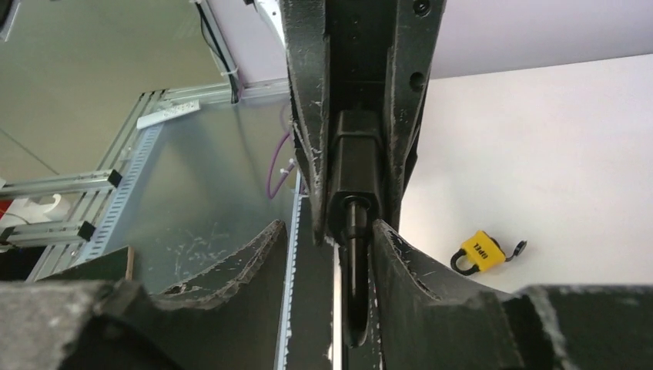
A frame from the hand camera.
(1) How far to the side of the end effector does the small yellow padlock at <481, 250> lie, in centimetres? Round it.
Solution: The arm's lateral step to align the jaws with the small yellow padlock at <481, 250> is 20 centimetres right.
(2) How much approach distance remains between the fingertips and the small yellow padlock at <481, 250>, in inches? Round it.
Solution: The forward offset of the small yellow padlock at <481, 250> from the gripper's fingertips along the approach axis is 5 inches.
